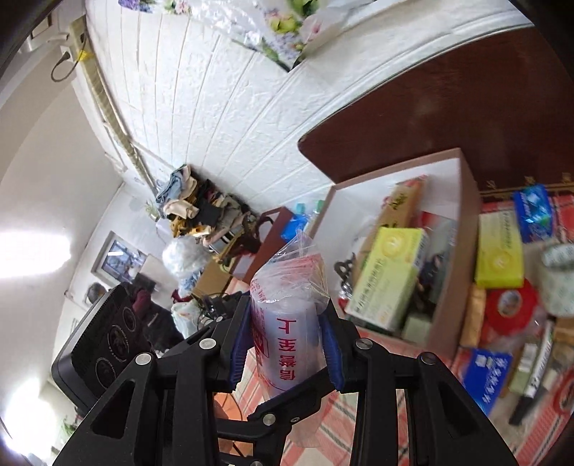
the surface at [231, 87] distance from viewpoint:
13.9 inches
camera distance difference the surface at [141, 316] vs the surface at [190, 185]:
25.1 inches
the surface at [153, 79] ↔ the surface at [201, 144] distance:
10.9 inches
measured depth of the surface at [152, 333]:
56.1 inches
deeper object, the surface at [244, 58] vs the surface at [153, 79]:
the surface at [153, 79]
the surface at [201, 144] depth estimate:
24.4 inches
line length the surface at [231, 87] to the surface at [190, 185]:
21.2 inches
measured distance the surface at [244, 58] to the surface at [152, 333]:
71.8 inches
